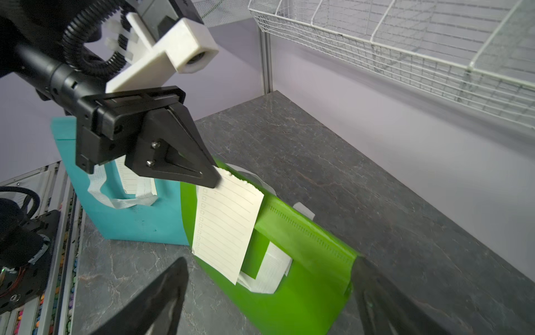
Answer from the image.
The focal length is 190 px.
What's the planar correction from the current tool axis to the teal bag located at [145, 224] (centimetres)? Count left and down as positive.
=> (24.4, 17.6)
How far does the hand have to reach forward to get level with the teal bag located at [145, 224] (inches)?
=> 8.5
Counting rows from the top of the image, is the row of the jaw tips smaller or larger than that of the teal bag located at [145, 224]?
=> larger
